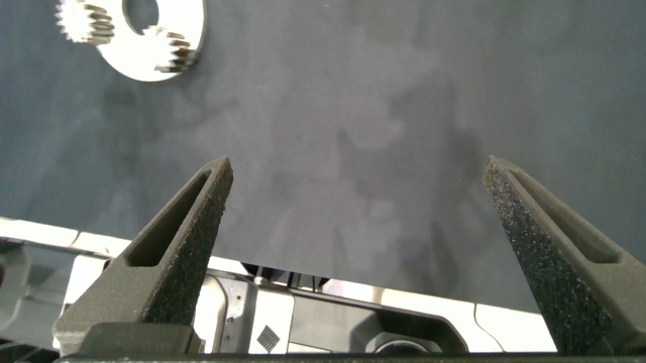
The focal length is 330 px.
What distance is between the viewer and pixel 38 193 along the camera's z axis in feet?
1.448

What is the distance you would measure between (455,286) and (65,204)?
500mm

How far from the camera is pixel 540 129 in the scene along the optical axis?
27.9cm

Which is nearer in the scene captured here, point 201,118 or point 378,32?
point 378,32

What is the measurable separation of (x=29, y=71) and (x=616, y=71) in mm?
601

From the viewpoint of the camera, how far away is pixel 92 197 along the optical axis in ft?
1.383

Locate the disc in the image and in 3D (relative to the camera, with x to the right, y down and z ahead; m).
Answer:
(126, 55), at (-0.214, -0.134, 0.346)

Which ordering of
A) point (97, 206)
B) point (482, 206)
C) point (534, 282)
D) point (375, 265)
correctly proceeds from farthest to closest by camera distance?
point (97, 206) → point (375, 265) → point (482, 206) → point (534, 282)

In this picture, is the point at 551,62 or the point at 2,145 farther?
the point at 2,145

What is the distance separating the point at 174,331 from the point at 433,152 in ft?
0.917

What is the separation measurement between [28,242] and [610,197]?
30.38 inches

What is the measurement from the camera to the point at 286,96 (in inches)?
12.74

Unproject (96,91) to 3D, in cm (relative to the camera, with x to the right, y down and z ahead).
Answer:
(-26.8, -10.5, 37.6)

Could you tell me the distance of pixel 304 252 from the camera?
1.209 feet

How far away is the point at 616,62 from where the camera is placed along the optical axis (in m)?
0.253

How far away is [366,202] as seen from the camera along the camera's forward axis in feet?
1.098

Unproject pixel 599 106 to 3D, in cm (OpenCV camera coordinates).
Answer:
(22.0, -6.1, 26.4)

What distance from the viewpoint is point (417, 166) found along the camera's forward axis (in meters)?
0.312
